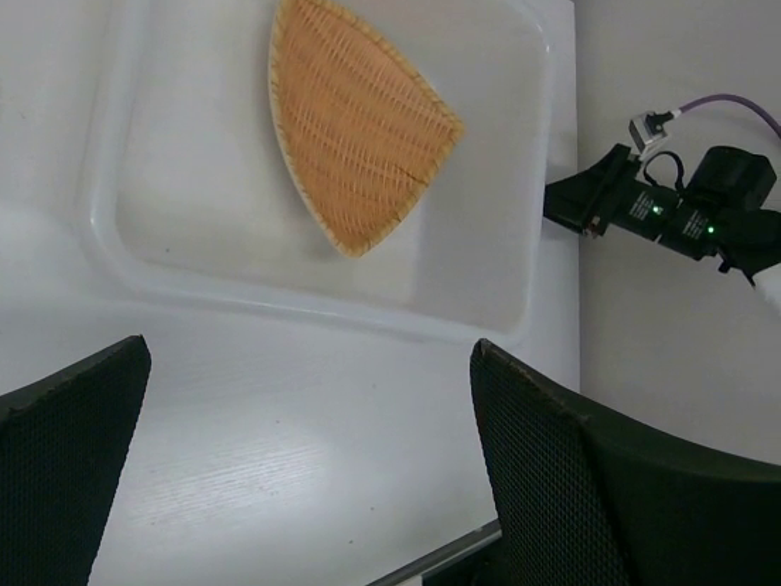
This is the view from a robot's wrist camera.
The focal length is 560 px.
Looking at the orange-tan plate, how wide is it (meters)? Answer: around 0.192m
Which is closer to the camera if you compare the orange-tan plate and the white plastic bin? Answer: the white plastic bin
